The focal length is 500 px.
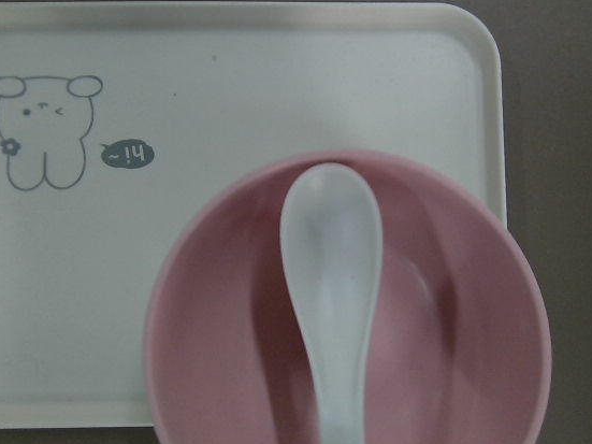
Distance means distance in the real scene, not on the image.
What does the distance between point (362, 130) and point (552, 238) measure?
0.12 metres

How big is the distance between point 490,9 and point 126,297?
10.20 inches

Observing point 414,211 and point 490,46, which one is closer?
point 414,211

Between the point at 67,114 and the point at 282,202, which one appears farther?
the point at 67,114

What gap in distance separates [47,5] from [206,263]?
0.591ft

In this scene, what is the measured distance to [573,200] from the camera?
0.27 meters

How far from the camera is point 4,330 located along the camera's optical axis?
265mm

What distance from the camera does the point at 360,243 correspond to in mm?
189

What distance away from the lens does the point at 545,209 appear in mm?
274

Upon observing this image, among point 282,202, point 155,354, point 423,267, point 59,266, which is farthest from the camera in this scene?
point 59,266

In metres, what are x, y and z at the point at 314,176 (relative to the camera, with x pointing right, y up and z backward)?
(0.007, 0.017, -0.191)

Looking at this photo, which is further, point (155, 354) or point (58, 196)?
point (58, 196)

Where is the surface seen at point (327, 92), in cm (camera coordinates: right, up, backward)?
(1.7, 7.1, -27.5)

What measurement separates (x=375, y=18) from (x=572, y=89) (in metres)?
0.12

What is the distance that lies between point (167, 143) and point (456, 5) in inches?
7.12

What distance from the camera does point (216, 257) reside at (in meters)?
0.21

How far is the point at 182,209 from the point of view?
27.0 cm

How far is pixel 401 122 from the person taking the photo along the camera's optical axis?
274 millimetres

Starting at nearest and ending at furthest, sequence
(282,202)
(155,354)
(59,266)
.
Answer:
1. (155,354)
2. (282,202)
3. (59,266)

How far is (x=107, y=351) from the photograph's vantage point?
0.870 ft

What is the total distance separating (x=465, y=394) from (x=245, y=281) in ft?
0.37

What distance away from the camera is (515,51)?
28.0cm

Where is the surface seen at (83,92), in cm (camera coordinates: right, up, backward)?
(-11.6, 7.0, -27.4)
